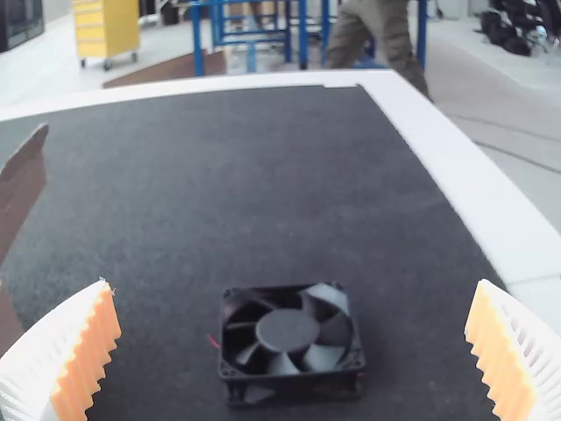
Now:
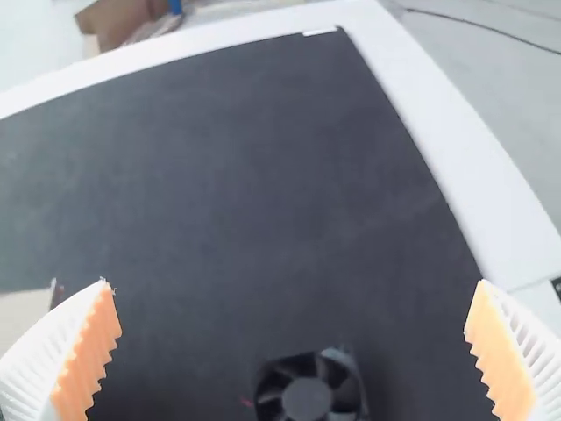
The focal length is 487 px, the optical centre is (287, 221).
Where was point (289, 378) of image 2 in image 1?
[268, 308]
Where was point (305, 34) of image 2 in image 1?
[326, 86]
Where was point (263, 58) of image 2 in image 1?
[282, 97]
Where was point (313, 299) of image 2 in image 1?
[305, 261]
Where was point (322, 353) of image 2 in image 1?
[310, 290]
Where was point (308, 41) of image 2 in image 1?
[328, 91]
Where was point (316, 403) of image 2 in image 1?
[298, 334]
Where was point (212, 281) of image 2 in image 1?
[200, 239]
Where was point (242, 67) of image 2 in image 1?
[261, 101]
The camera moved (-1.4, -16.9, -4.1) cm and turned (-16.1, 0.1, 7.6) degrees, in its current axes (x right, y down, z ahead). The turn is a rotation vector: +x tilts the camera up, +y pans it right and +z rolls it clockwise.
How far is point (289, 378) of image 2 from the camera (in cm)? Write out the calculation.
Same point in image 1: (268, 308)
Lens distortion: too large to triangulate
Estimated depth: about 39.7 cm
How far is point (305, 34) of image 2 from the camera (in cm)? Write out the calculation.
Same point in image 1: (326, 86)
Lens distortion: too large to triangulate
Estimated depth: about 86.1 cm
